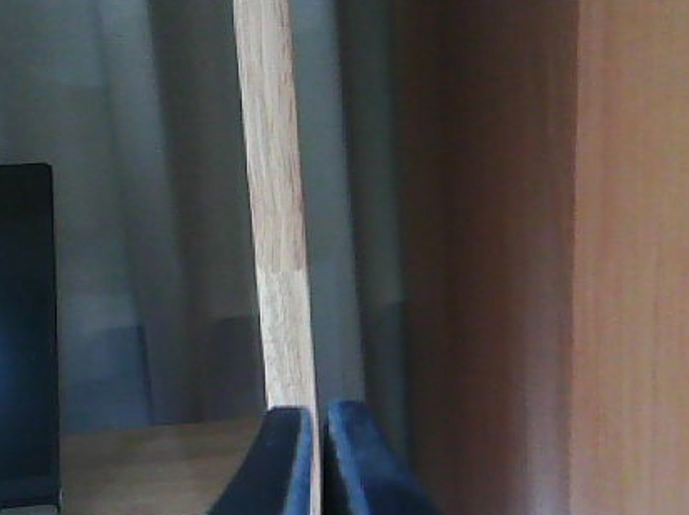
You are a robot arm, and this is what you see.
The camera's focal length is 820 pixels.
In three-dimensional space, how far apart are the spot at pixel (22, 185) and the spot at pixel (376, 387), in mm? Number only.
Answer: 371
In three-dimensional space, how far apart are the spot at pixel (244, 340) and the spot at pixel (134, 404), in mm? Number only.
Answer: 100
In three-dimensional space, how far apart are the spot at pixel (546, 305) and the spot at pixel (526, 265), in mm? Number only.
Answer: 29
The spot at pixel (134, 404) — depth, in mm? Number only.
Answer: 650
Which of these is closer to the viewer: the spot at pixel (604, 167) or the spot at pixel (546, 305)?
Answer: spot at pixel (604, 167)
